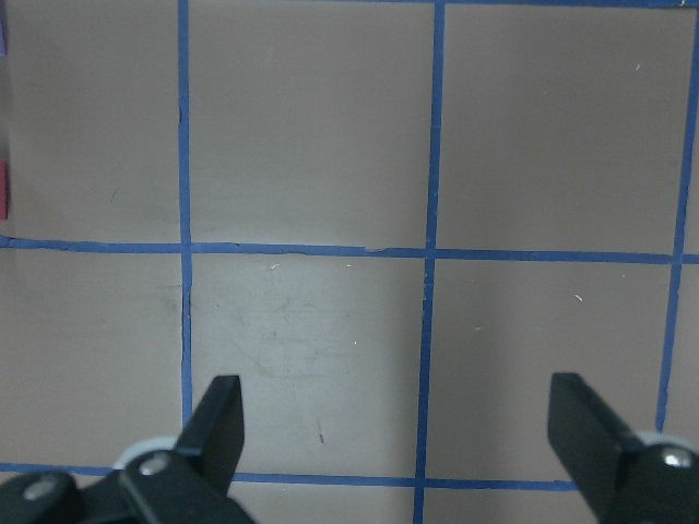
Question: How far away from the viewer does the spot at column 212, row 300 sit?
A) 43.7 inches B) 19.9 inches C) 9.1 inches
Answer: B

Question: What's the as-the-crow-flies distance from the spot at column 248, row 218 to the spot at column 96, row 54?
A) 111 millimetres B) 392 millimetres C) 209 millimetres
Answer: C

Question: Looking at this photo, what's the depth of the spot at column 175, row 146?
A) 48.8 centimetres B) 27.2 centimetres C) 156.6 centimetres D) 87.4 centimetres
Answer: A

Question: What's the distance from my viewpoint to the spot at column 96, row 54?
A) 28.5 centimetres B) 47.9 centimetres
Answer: B

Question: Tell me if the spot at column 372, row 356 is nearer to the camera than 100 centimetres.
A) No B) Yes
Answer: B

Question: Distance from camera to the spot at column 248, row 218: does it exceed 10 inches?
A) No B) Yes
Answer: B

